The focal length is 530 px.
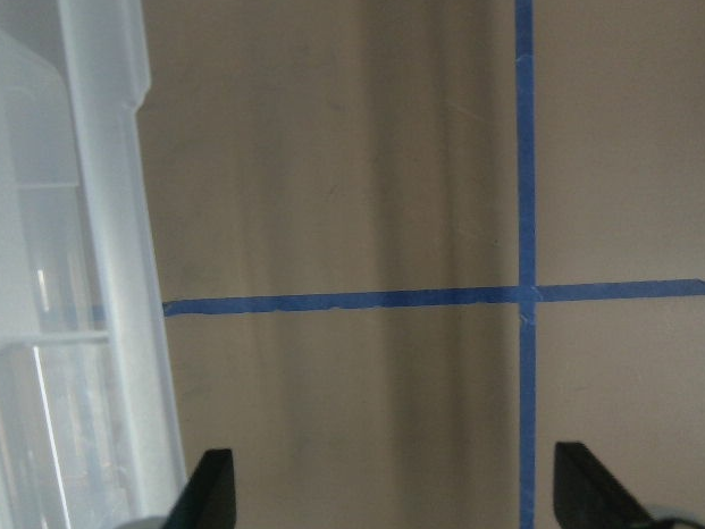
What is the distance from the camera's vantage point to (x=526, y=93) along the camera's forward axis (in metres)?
0.303

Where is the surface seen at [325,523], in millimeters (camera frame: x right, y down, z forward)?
(-18, 169, 343)

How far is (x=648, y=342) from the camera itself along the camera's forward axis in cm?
32.2

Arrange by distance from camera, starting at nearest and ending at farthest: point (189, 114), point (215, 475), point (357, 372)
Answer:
point (215, 475), point (189, 114), point (357, 372)

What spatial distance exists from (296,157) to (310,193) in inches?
0.89

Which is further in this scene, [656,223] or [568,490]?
[656,223]

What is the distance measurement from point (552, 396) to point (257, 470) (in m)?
0.192

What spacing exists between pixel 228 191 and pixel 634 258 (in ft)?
0.802

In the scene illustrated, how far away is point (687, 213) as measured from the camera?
31.0 centimetres

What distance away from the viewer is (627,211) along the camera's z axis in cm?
31.1

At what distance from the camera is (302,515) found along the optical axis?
1.124ft

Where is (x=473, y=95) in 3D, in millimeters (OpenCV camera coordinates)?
(70, -97, 303)

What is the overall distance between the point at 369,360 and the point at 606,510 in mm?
218

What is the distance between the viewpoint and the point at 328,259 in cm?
31.8

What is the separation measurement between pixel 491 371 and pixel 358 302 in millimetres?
93

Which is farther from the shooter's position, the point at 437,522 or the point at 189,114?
the point at 437,522

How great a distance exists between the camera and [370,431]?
1.094 ft

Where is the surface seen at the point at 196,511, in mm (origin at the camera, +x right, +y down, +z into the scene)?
(-33, 53, 113)

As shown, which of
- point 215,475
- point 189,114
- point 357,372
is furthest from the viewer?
point 357,372

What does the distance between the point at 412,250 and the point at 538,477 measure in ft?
0.548

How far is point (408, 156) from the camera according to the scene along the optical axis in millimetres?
309

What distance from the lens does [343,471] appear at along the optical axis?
1.108ft

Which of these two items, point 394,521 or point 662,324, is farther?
point 394,521
